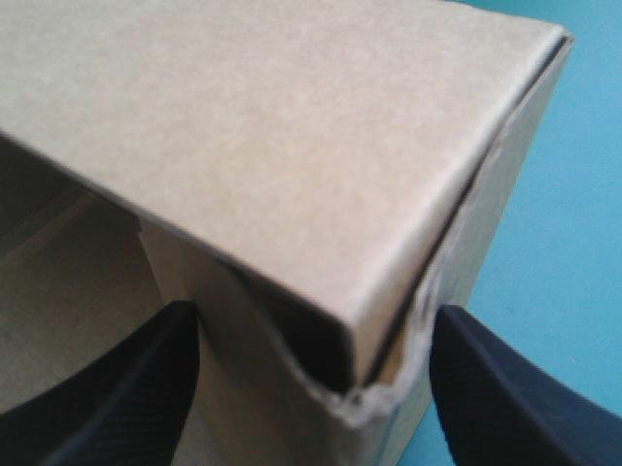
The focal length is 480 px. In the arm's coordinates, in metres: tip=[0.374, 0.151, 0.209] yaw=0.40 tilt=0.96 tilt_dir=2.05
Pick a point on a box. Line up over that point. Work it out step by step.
Box: pixel (309, 160)
Where the gripper would land: (315, 336)
Offset right in the picture ~ 0.003 m
Offset up in the picture ~ 0.018 m
Picture right, in the arm's axes = (cos(yaw), sin(yaw)) = (cos(0.40), sin(0.40)) = (0.921, 0.389)
Picture up, in the arm's axes = (-sin(yaw), cos(yaw)) = (-0.389, 0.921)
Move = offset right * picture right + offset up * picture up = 0.003 * (0.921, 0.389) + 0.018 * (-0.389, 0.921) = (-0.004, 0.018) m
Goal = tip + move = (0.374, 0.151) + (-0.004, 0.018) = (0.370, 0.169) m
Length of the move = sqrt((-0.004)**2 + 0.018**2) = 0.018 m
Lined up before moving (within 0.02 m)? 0.018 < 0.02, so yes
